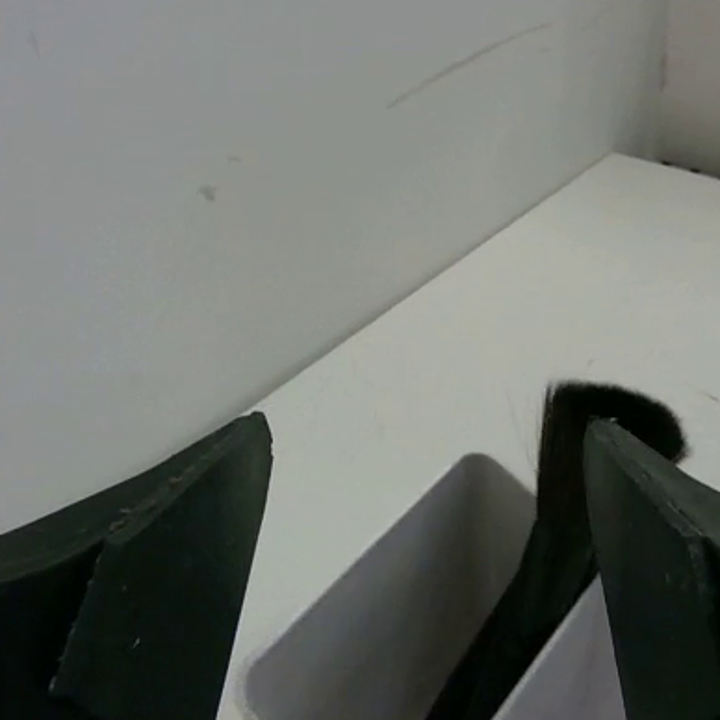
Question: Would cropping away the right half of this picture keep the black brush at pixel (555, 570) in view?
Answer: no

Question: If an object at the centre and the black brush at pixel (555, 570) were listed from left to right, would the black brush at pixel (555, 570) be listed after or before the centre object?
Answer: after

